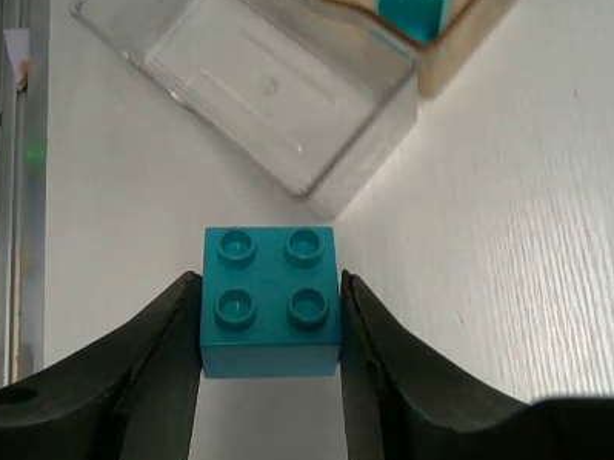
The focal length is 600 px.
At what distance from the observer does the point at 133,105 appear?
13.77 inches

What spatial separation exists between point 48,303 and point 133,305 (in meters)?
0.053

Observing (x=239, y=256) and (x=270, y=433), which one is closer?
(x=239, y=256)

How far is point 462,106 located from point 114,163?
0.642 ft

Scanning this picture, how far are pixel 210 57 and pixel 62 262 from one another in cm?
14.4

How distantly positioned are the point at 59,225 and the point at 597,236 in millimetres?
287

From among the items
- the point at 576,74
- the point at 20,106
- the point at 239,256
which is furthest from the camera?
the point at 20,106

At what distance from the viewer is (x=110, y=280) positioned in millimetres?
334

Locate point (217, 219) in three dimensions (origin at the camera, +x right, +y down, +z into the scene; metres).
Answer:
(-0.048, -0.006, 0.325)

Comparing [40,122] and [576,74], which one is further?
[40,122]

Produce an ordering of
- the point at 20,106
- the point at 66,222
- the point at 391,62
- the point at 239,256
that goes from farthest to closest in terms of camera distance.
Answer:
the point at 20,106 > the point at 66,222 > the point at 391,62 > the point at 239,256

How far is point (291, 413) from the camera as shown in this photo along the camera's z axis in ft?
0.980

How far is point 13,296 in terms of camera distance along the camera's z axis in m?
0.349

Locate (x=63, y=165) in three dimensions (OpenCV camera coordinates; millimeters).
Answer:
(-145, -38, 355)

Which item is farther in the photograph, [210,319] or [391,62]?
[391,62]

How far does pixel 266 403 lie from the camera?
30.2cm

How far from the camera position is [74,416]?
2.55 inches

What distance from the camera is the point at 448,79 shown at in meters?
0.301

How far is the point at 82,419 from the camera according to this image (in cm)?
6.5

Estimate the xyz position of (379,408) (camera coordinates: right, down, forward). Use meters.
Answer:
(0.009, 0.023, 0.077)

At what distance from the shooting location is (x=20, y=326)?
34.4 cm

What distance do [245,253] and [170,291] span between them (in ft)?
0.069
